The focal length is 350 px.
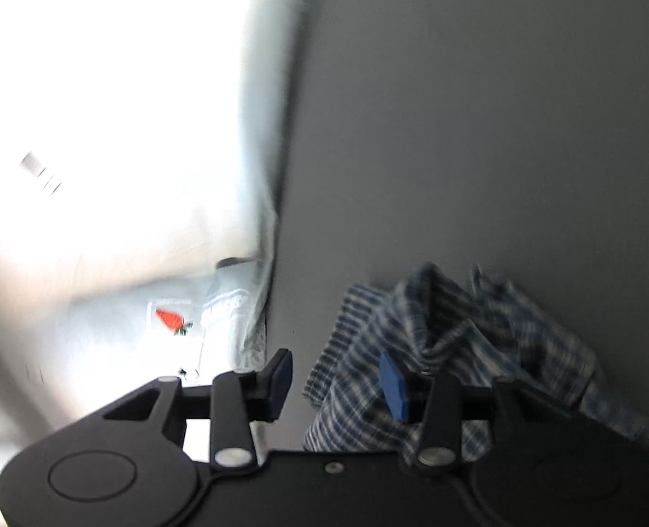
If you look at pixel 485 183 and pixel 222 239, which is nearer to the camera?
pixel 485 183

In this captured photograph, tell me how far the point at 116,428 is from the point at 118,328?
402 mm

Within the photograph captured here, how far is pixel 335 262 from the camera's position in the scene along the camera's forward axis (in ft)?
1.20

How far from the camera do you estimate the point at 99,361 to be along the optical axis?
0.40m

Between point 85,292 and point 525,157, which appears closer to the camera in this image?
point 525,157

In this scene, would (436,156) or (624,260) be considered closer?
(624,260)

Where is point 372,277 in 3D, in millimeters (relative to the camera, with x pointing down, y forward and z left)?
(13, 323, -45)

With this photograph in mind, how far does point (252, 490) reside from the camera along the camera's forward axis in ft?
0.16

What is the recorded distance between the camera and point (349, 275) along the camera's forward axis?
348mm

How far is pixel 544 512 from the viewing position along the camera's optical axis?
0.04m

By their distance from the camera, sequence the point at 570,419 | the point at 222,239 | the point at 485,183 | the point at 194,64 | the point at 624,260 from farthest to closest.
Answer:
the point at 222,239 > the point at 194,64 > the point at 485,183 > the point at 624,260 > the point at 570,419

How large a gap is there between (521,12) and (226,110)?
279 mm

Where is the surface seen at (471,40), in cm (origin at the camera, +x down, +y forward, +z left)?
(-15.9, 19.5, -10.2)

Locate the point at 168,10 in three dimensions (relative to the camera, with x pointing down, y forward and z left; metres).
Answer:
(-0.223, 0.225, 0.140)

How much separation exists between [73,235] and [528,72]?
415mm

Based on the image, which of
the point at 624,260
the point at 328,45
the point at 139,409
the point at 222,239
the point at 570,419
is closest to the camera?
the point at 570,419

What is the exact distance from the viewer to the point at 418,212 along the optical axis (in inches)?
10.63

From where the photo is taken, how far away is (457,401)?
0.251ft

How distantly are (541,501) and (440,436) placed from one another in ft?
0.09

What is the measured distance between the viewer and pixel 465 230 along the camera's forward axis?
234 millimetres

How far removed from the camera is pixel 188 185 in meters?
0.34

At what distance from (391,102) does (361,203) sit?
0.10 m

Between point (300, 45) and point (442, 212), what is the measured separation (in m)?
0.24
